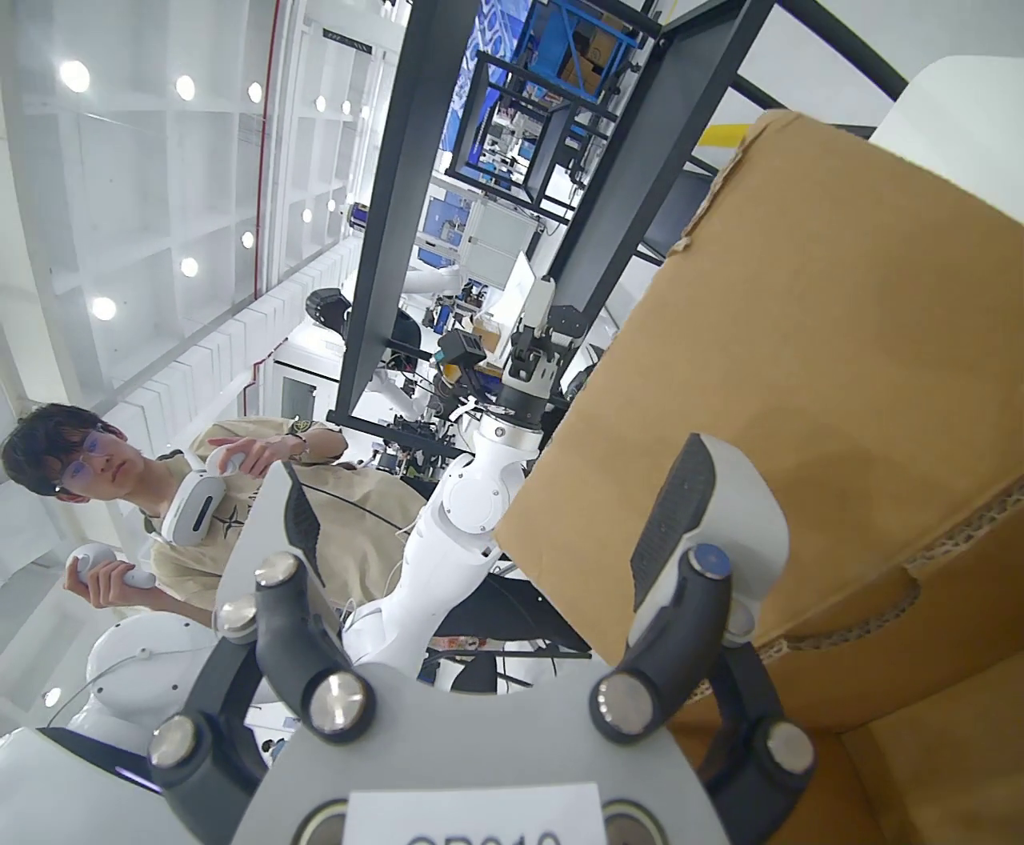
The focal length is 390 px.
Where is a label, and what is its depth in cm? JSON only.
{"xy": [563, 814], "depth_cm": 5.3}
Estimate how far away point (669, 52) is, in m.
0.543
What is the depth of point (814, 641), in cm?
14.4
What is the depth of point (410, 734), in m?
0.061
